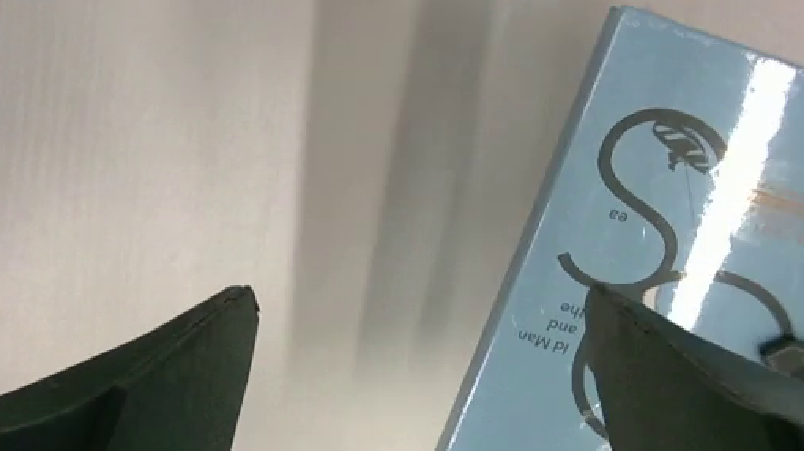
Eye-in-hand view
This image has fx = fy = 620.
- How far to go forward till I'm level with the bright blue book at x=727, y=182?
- ~3.4 in.
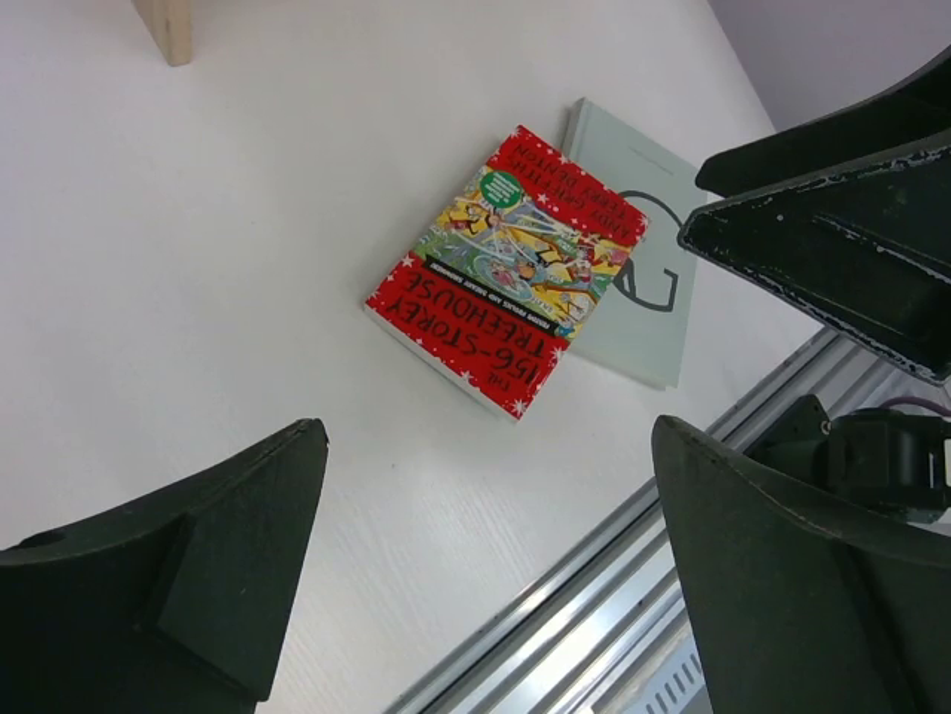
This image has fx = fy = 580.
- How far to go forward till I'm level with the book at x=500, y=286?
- ~8.9 in.
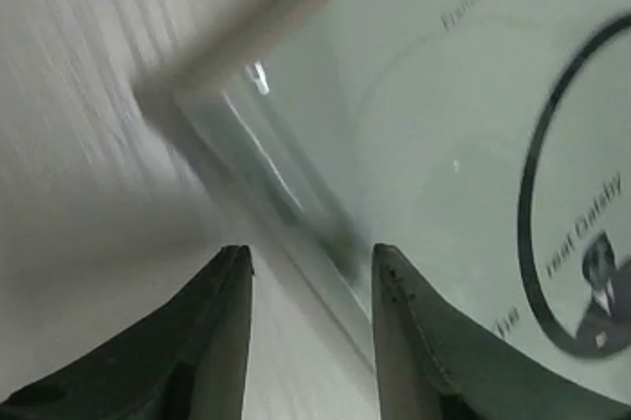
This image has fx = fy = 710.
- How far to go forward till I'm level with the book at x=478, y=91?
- ~1.7 in.
